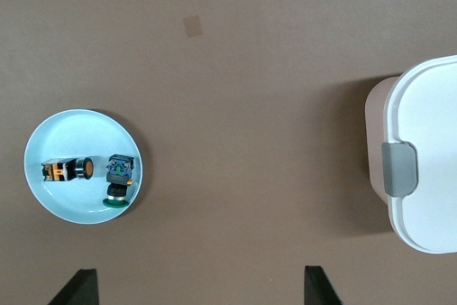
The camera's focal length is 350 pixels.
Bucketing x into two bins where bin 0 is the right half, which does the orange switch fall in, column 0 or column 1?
column 1
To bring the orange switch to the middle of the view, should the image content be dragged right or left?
right
